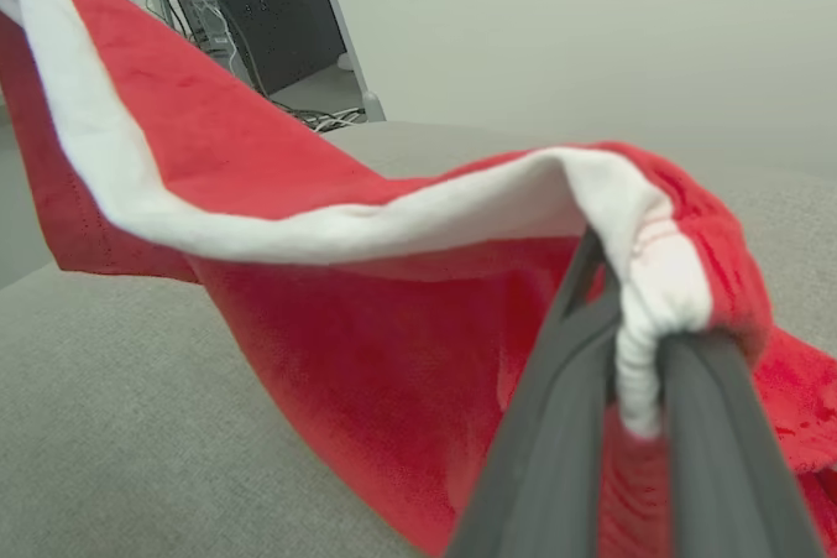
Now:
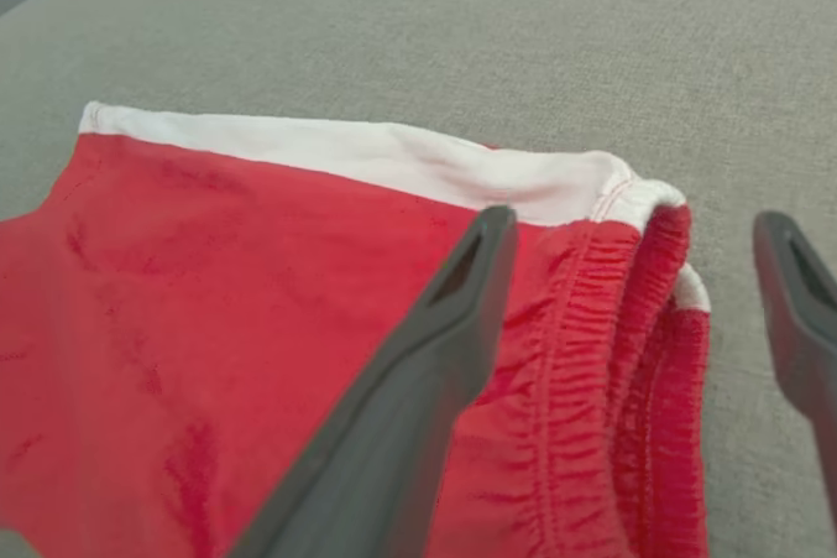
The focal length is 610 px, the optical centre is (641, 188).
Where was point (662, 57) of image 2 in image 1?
[794, 245]
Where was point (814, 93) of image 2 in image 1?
out of view
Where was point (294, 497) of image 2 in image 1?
on the gripper
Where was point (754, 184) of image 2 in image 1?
out of view
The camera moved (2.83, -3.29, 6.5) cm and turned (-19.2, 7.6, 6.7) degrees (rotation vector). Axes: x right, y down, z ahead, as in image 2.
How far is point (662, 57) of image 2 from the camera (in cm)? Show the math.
In image 1: (794, 245)
Lens distortion: small
Corrected for the turn = (794, 245) rotated by (19.2, -7.6, -6.7) degrees = (706, 25)
Shift in x = 706 − 662 = 44 px
Pixels from centre = 706 − 641 = 65 px
Depth = (focal length × move right − pixels from centre × move ahead) / shift = (610 × 2.83 − 65 × 6.5) / 44 = (1726.3 − 422.5) / 44 = 1303.8 / 44 = 29.6 cm
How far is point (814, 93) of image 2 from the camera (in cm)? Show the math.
In image 1: out of view, so can't triangulate
Depth ≈ 26.2 cm
